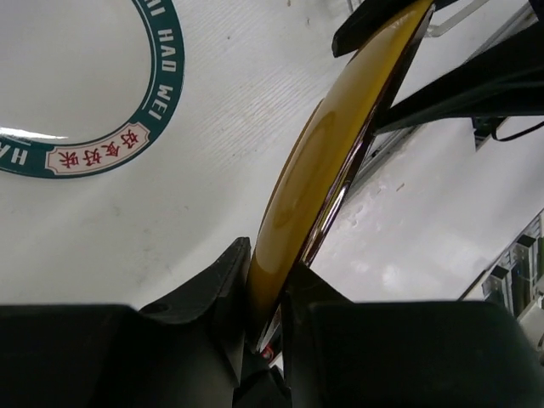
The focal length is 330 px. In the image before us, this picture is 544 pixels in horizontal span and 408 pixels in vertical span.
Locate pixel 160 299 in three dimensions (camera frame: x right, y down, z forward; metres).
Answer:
(-0.028, 0.022, 0.081)

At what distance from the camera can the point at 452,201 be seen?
0.587 m

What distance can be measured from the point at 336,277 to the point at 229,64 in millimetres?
326

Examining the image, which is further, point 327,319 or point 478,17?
point 478,17

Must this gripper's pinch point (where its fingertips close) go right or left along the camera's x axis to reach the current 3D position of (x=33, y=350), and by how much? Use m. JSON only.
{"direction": "left", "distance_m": 0.017}

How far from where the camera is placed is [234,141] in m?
0.333

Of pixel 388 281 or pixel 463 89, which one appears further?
pixel 388 281

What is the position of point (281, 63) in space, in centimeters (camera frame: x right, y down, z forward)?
(0.7, -14.5, 33.0)

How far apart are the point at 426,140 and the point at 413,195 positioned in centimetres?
8.6

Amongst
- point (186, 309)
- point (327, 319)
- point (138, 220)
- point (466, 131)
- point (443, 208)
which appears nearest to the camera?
point (327, 319)

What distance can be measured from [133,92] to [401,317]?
283 millimetres

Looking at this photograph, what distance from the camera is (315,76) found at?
1.165ft

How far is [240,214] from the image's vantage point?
36.7 cm

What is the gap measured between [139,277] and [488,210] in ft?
2.199

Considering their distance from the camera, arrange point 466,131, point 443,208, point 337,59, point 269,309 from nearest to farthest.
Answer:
point 269,309 → point 337,59 → point 466,131 → point 443,208

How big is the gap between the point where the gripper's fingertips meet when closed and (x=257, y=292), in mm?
52

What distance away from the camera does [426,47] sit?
425mm

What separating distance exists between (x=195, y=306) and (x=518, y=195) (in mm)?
858

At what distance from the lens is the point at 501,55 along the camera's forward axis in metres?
0.095

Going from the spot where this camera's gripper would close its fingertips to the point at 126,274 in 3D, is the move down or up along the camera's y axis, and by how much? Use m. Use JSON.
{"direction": "down", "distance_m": 0.048}

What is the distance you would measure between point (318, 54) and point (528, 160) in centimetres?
59.4

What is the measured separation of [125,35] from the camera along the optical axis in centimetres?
24.9

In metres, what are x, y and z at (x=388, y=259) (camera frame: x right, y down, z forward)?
(0.187, 0.084, 0.546)

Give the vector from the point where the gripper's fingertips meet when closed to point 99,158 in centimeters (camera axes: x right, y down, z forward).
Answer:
(-13.2, -5.6, 11.2)

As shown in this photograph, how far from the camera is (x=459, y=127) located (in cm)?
51.7

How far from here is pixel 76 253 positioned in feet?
0.958

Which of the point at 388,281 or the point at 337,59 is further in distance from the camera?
the point at 388,281
